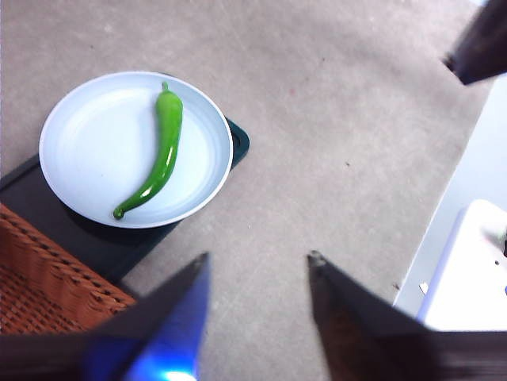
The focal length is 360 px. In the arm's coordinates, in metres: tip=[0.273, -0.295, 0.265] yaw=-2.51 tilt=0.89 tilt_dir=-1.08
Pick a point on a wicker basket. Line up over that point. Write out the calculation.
Wicker basket: at (51, 294)
Where the gripper would land: (219, 346)
Gap right in the picture ~ -0.150 m
Gap up in the picture ~ 0.038 m
Picture right, in the arm's axes = (cos(yaw), sin(yaw)) = (cos(-2.51), sin(-2.51)) = (-0.807, -0.590)
Picture up, in the arm's axes = (-sin(yaw), cos(yaw)) = (0.590, -0.807)
Move = gap right * picture right + gap up * picture up = -0.150 * (-0.807, -0.590) + 0.038 * (0.590, -0.807) = (0.143, 0.058) m
Target = tip + move = (0.273, -0.295) + (0.143, 0.058) = (0.416, -0.237) m
Length of the move = sqrt(0.143**2 + 0.058**2) = 0.154 m
Already lined up (within 0.02 m)? 0.154 >= 0.02, so no
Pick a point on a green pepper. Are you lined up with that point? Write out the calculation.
Green pepper: at (168, 106)
Where the gripper would land: (219, 346)
Gap right in the picture ~ -0.074 m
Gap up in the picture ~ 0.255 m
Picture right, in the arm's axes = (cos(yaw), sin(yaw)) = (cos(-2.51), sin(-2.51)) = (-0.807, -0.590)
Picture up, in the arm's axes = (-sin(yaw), cos(yaw)) = (0.590, -0.807)
Move = gap right * picture right + gap up * picture up = -0.074 * (-0.807, -0.590) + 0.255 * (0.590, -0.807) = (0.210, -0.162) m
Target = tip + move = (0.273, -0.295) + (0.210, -0.162) = (0.483, -0.457) m
Length of the move = sqrt(0.210**2 + (-0.162)**2) = 0.265 m
Lined up (within 0.02 m)? 0.265 >= 0.02, so no
